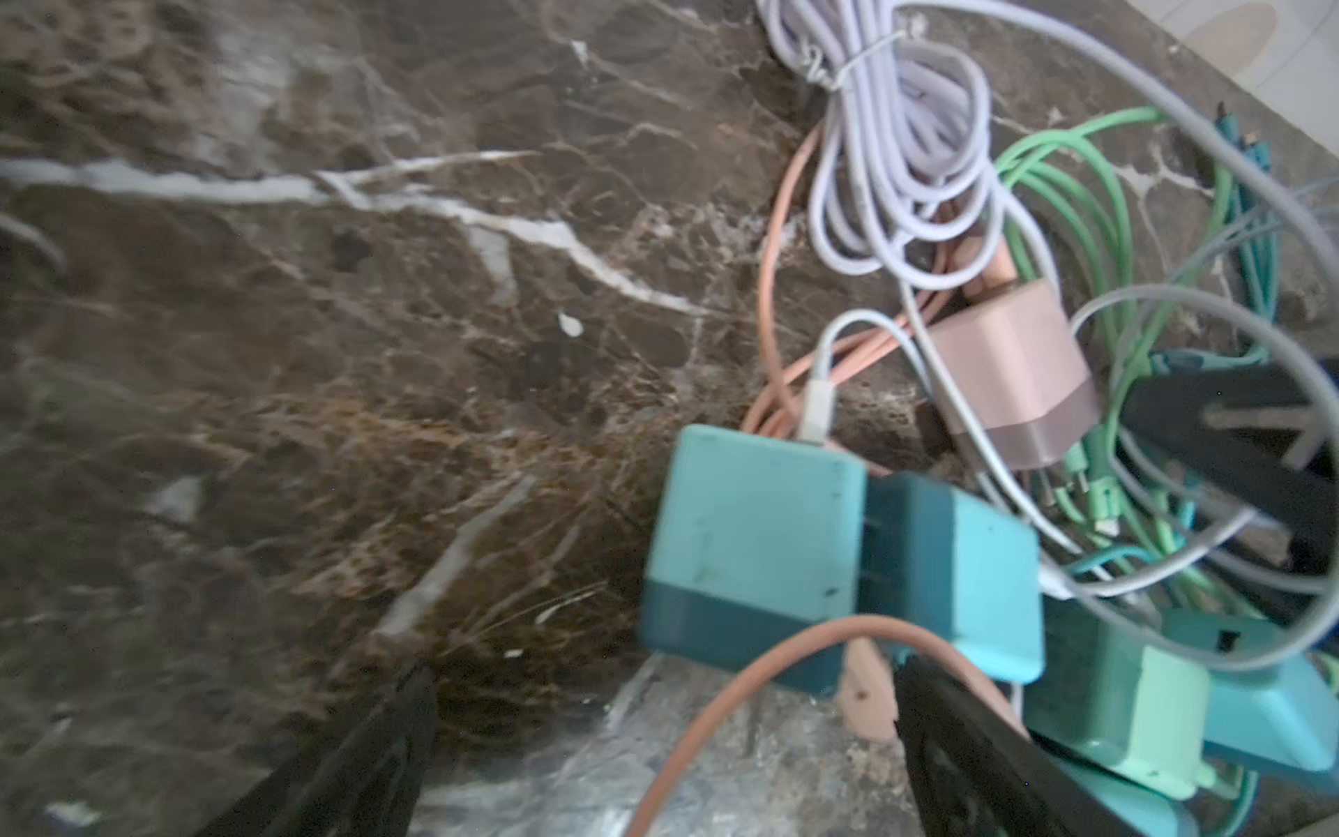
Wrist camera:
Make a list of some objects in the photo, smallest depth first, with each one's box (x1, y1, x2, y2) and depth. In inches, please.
1. teal charger: [640, 425, 867, 696], 3.7 in
2. white cable: [811, 309, 933, 395], 5.0 in
3. green charger: [1024, 601, 1212, 800], 5.0 in
4. orange cable: [741, 126, 953, 438], 5.2 in
5. white cable: [764, 0, 1339, 300], 5.6 in
6. green cable: [997, 107, 1163, 554], 6.9 in

